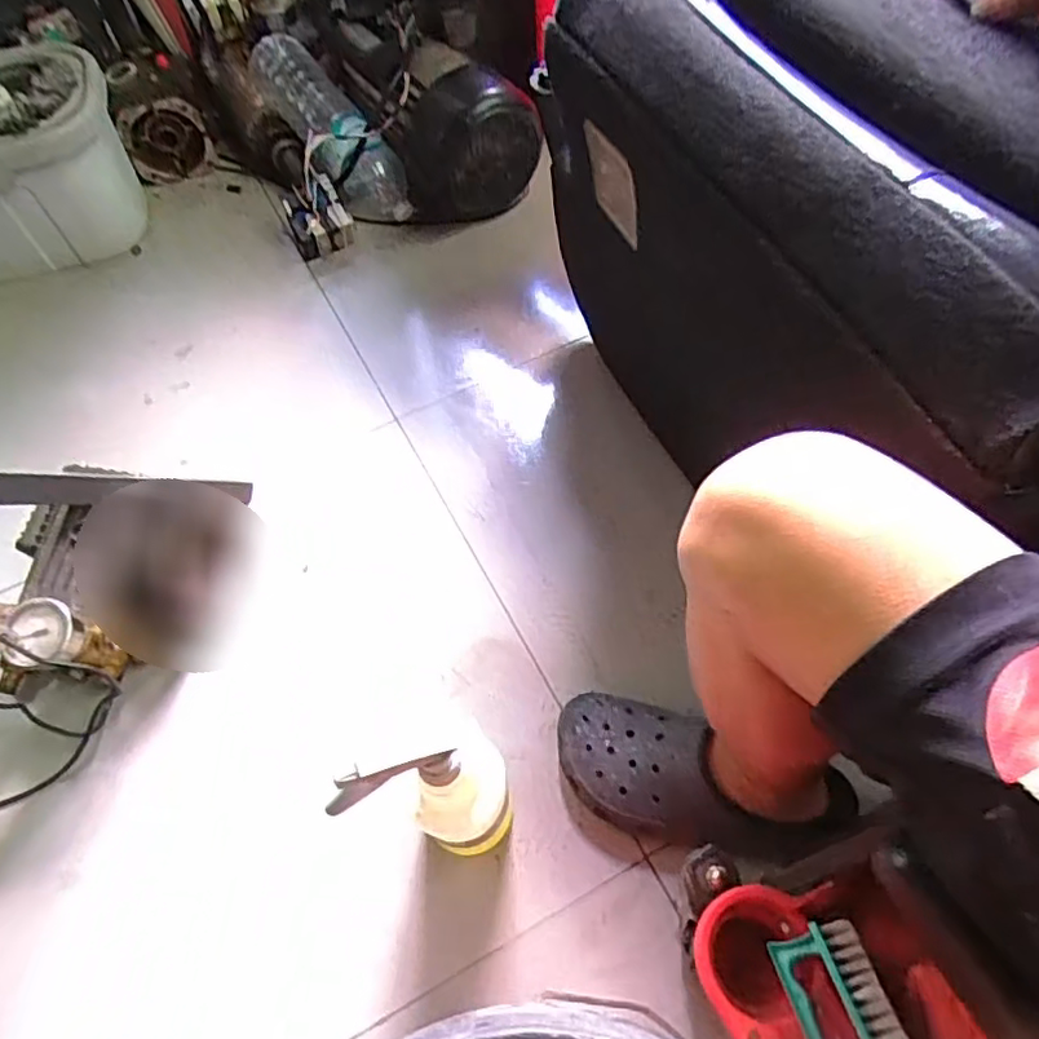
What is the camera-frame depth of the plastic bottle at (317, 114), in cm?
111.3
